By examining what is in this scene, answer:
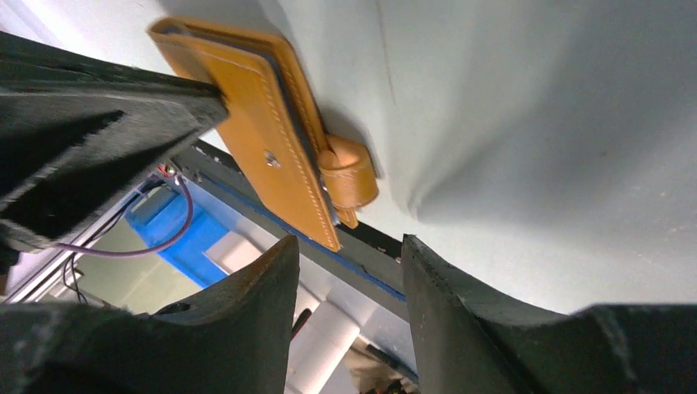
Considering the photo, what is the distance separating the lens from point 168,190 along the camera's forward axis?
78.0cm

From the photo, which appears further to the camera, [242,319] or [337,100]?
[337,100]

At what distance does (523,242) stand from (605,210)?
0.108 feet

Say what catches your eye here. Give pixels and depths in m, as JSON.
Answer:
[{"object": "wallet", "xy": [255, 107], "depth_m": 0.126}]

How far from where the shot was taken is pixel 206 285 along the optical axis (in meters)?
0.676

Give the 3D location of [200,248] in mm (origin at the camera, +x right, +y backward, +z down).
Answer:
(-279, -654, 92)

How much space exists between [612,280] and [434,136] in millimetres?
65

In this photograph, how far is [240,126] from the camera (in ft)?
0.487

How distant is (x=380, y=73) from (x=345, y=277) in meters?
0.234

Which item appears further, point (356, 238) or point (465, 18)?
point (356, 238)

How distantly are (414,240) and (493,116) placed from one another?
0.061 meters

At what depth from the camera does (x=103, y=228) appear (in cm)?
73.5

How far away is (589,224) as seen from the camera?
89 mm

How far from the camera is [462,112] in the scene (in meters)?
0.087

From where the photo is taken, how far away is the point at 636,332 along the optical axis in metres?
0.033

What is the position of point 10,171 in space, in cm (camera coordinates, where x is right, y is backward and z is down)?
(-11.2, -11.5, -0.9)

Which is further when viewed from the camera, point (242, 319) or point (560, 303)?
point (560, 303)

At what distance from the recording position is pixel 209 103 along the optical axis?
0.439ft
